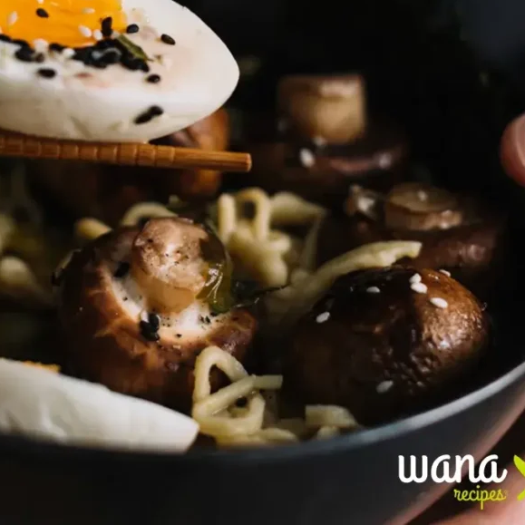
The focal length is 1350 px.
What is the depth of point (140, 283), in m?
0.253
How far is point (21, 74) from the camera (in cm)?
23.1
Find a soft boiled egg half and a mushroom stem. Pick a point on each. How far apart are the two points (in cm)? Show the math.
Soft boiled egg half: at (69, 49), depth ≈ 23.8 cm
Mushroom stem: at (169, 263), depth ≈ 25.3 cm
Gap across the image ≈ 4.2 cm
Depth gap = 25.3 − 23.8 = 1.5 cm
Distance = √(gap across the image² + depth gap²) = √(4.2² + 1.5²) = 4.5 cm
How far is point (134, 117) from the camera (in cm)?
23.7
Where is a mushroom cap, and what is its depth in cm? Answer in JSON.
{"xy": [385, 342], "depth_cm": 24.2}
